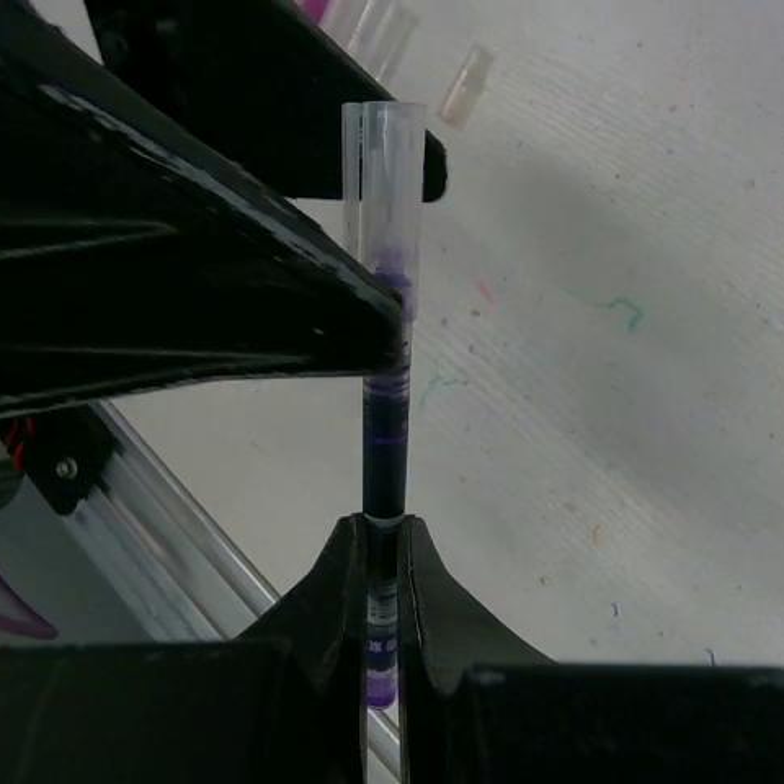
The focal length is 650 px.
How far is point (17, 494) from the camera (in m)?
0.45
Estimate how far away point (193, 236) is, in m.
0.08
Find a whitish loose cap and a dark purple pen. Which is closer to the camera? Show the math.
Whitish loose cap: at (466, 85), depth ≈ 28.3 cm
Dark purple pen: at (384, 443), depth ≈ 13.1 cm
Depths: 13.1 < 28.3
Closer: dark purple pen
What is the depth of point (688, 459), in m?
0.25
